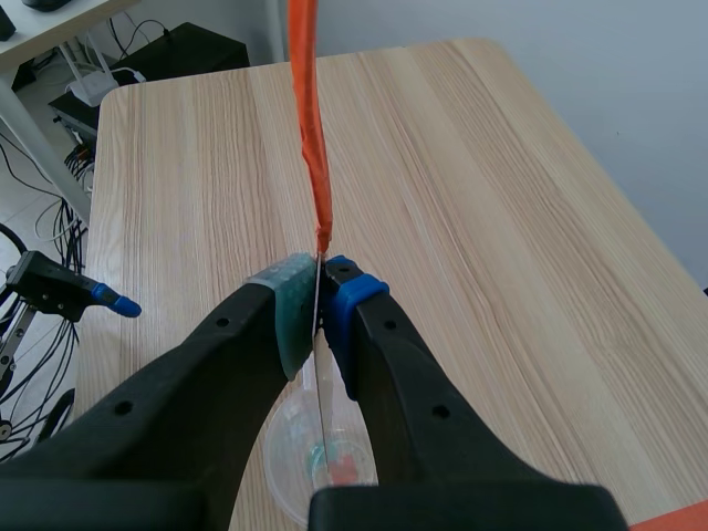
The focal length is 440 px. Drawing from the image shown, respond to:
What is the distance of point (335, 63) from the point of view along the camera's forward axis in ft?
2.128

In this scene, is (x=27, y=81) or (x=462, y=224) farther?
(x=27, y=81)

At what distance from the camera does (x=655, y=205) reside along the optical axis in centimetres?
85.6

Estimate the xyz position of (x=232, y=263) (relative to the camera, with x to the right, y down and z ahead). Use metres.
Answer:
(-0.132, 0.001, 0.447)

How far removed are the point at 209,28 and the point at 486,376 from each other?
1423 mm

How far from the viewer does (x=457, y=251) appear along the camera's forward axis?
46.0cm

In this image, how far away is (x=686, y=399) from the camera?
0.375m

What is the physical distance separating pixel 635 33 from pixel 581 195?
0.417 m

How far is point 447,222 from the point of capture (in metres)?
0.482

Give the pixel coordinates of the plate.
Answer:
[319,382]

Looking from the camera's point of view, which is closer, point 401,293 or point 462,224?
point 401,293

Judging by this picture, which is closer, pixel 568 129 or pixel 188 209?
pixel 188 209

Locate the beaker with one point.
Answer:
(322, 458)

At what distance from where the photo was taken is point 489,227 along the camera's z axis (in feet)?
1.573

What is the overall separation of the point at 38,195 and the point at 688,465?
199.4cm

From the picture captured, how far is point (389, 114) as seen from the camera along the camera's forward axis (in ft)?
1.920

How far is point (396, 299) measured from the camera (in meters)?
0.427

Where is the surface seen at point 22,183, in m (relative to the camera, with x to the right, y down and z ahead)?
(-1.305, -0.309, 1.647)

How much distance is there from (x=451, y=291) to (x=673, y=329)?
21.5cm
